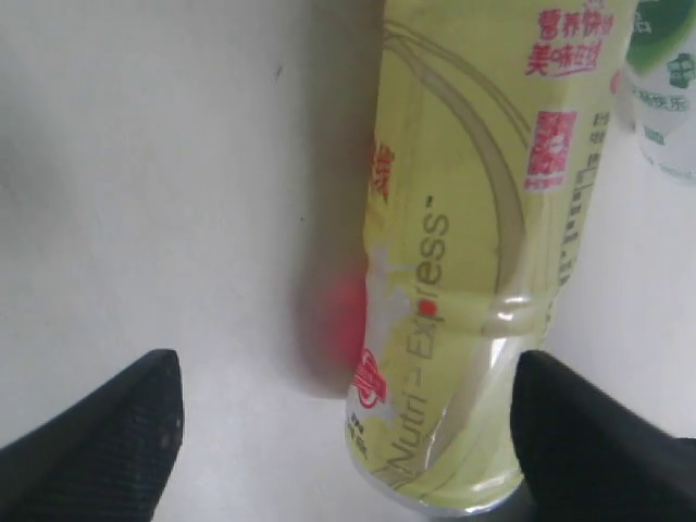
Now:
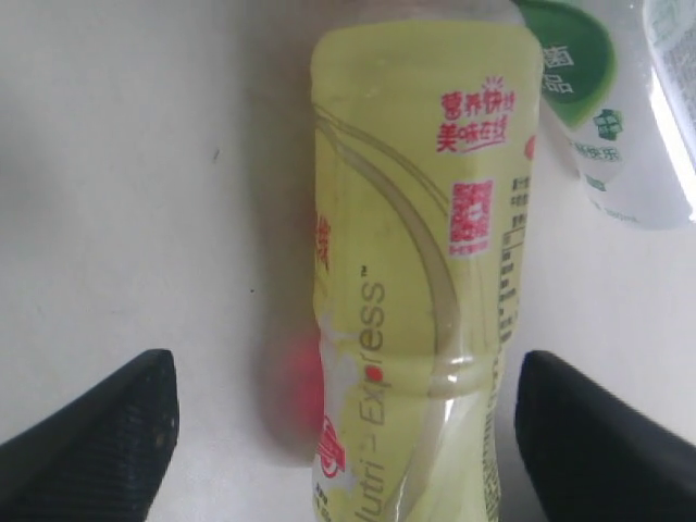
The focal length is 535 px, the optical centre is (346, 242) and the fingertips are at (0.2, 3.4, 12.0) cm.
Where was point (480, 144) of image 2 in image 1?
[571, 69]
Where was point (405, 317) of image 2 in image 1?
[467, 251]
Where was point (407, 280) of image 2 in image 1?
[475, 213]
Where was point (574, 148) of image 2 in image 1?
[638, 96]
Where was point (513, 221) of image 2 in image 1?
[589, 159]
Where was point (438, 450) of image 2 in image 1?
[483, 388]
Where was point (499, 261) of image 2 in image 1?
[570, 200]
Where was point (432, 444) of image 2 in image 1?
[478, 381]
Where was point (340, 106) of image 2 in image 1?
[423, 20]
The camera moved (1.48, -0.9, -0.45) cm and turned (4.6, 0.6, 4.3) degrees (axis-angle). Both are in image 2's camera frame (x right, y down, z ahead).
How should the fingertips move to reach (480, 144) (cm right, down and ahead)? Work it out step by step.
In image 1: (571, 69)
Lens distortion: small
With the camera's turn undone = (571, 69) rotated by (-4.6, -0.6, -4.3) degrees = (548, 100)
Shift in x = 548 - 480 = 68 px
Pixels from centre = 548 - 346 = 202 px
Depth = (focal length × move right - pixels from centre × move ahead) / shift = (535 × 1.48 - 202 × (-0.45)) / 68 = (791.8 - (-90.9)) / 68 = 882.7 / 68 = 13.0 cm
Right of the camera = (x - centre x) × depth / focal length = (480 - 346) × 13.0 / 535 = 3.3 cm
Down from the camera = (y - centre y) × depth / focal length = (144 - 242) × 13.0 / 535 = -2.4 cm
From the fingertips = (right, down, depth) - fingertips = (3.3, -2.4, 13.0) - (0.2, 3.4, 12.0) = (3.1, -5.8, 1.0) cm
Between the fingers? no
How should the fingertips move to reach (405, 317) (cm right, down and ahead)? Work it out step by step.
In image 1: (467, 251)
Lens distortion: small
With the camera's turn undone = (467, 251) rotated by (-4.6, -0.6, -4.3) degrees = (464, 285)
Shift in x = 464 - 405 = 59 px
Pixels from centre = 464 - 346 = 118 px
Depth = (focal length × move right - pixels from centre × move ahead) / shift = (535 × 1.48 - 118 × (-0.45)) / 59 = (791.8 - (-53.1)) / 59 = 844.9 / 59 = 14.3 cm
Right of the camera = (x - centre x) × depth / focal length = (405 - 346) × 14.3 / 535 = 1.6 cm
Down from the camera = (y - centre y) × depth / focal length = (317 - 242) × 14.3 / 535 = 2.0 cm
From the fingertips = (right, down, depth) - fingertips = (1.6, 2.0, 14.3) - (0.2, 3.4, 12.0) = (1.4, -1.4, 2.3) cm
Between the fingers? no
